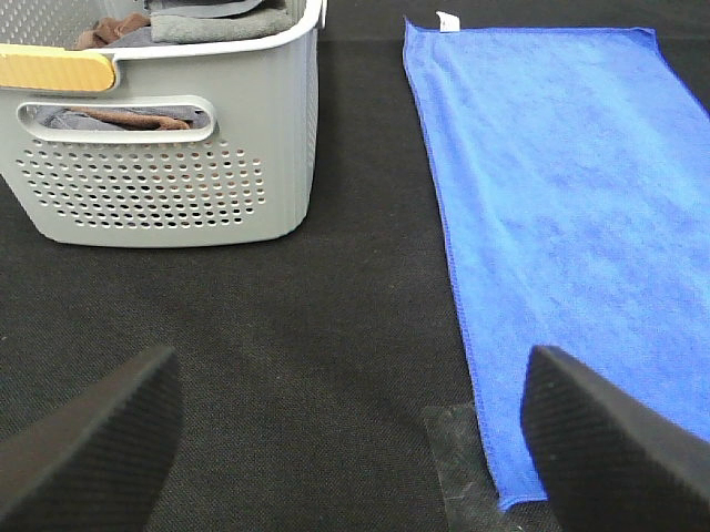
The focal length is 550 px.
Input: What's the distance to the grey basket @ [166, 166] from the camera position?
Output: Approx. 391 millimeters.
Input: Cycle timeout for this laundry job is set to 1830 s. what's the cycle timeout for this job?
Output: 1830 s
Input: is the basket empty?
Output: No, there are cloths in it.
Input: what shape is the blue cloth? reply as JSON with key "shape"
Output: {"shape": "rectangle"}
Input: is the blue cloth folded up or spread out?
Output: It's spread out flat.
